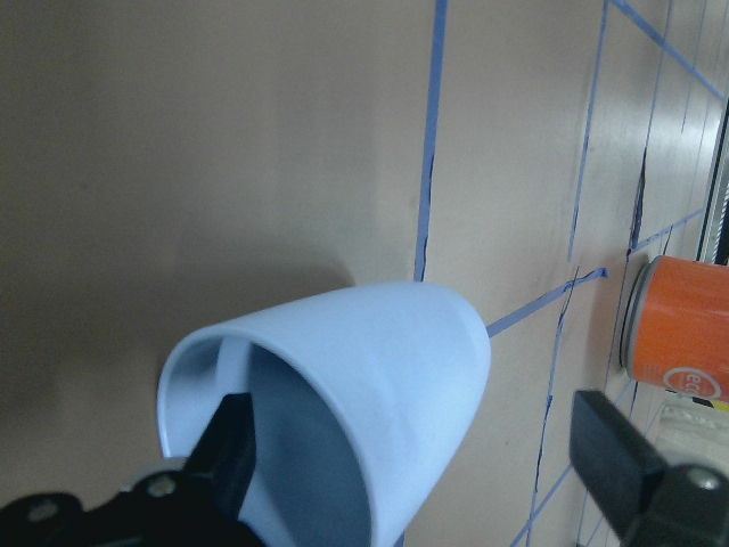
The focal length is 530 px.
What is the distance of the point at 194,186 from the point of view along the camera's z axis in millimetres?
154

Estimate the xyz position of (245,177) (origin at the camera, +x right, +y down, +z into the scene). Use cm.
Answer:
(-3.9, -3.0, 16.8)

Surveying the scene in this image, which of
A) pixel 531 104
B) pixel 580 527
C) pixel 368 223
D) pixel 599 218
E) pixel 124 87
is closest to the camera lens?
pixel 124 87

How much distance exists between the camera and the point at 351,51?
0.20 metres

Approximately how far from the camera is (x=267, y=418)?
187mm

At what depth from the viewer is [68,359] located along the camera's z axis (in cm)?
13.3

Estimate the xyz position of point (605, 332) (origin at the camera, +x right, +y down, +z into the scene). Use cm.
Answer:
(27.0, 6.8, 60.4)

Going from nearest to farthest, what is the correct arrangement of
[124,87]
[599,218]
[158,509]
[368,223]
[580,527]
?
[158,509] → [124,87] → [368,223] → [599,218] → [580,527]

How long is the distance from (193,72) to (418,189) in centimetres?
12.7

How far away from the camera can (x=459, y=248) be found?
0.29 metres

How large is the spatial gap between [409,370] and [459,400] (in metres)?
0.03

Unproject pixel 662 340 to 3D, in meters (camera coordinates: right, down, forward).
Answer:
(0.373, 0.086, 0.670)

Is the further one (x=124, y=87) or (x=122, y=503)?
(x=124, y=87)

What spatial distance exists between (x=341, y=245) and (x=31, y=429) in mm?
119

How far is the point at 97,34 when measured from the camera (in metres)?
0.13

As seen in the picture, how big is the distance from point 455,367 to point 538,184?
0.786ft

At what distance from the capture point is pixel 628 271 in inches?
25.64

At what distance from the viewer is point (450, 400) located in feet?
0.55

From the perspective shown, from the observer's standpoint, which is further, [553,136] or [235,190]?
[553,136]

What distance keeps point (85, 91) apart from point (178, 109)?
0.98 inches

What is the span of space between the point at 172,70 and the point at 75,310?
0.07 metres

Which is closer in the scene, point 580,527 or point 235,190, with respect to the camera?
point 235,190

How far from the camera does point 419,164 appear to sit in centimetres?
24.8
